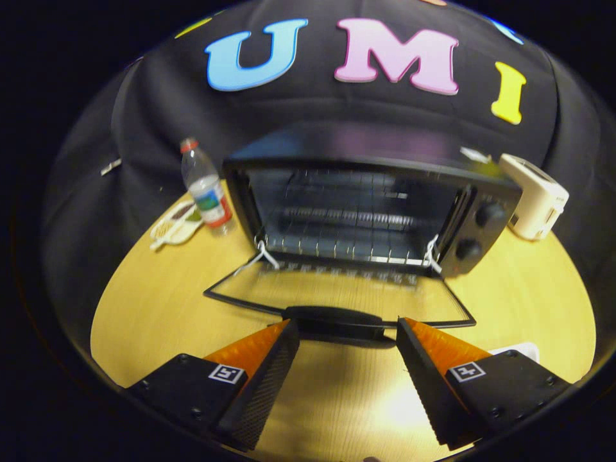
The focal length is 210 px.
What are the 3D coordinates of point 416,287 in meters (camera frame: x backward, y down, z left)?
(-0.266, 0.097, -0.157)

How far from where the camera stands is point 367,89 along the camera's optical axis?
426 mm

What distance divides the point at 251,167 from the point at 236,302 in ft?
0.751

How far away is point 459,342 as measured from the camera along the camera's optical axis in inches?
3.13

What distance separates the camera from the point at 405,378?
175mm

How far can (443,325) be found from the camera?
0.214 metres

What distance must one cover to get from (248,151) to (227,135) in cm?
50.3

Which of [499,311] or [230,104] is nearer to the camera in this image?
[499,311]

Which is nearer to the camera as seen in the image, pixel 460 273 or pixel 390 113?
pixel 460 273

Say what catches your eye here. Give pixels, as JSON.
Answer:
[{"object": "toaster oven", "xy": [357, 205]}]

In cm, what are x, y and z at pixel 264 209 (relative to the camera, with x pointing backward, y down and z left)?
(-28.2, -3.4, 6.2)

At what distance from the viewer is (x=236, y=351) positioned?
97 mm

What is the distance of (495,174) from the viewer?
0.154 m

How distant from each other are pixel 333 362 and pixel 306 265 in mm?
171

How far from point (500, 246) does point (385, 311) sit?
294mm

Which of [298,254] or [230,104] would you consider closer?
[298,254]

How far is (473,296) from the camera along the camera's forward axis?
23.1 cm

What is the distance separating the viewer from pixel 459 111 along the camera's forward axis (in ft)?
1.293
